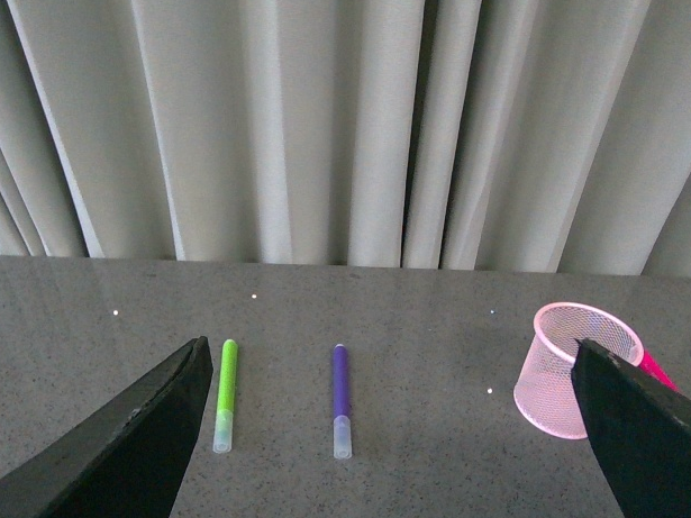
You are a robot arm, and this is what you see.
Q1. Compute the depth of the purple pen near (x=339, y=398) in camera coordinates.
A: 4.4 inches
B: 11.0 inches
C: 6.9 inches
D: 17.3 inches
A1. D: 17.3 inches

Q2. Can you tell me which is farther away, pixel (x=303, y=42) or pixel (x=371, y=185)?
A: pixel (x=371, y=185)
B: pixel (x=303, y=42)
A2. A: pixel (x=371, y=185)

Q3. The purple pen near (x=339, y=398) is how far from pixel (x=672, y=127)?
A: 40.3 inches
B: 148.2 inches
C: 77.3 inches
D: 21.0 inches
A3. D: 21.0 inches

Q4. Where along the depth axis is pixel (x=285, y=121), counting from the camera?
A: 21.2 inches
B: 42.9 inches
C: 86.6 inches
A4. A: 21.2 inches

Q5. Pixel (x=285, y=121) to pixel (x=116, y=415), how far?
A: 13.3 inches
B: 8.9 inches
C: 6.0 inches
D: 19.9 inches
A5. D: 19.9 inches

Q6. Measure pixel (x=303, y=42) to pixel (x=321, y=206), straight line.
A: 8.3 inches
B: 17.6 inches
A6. A: 8.3 inches

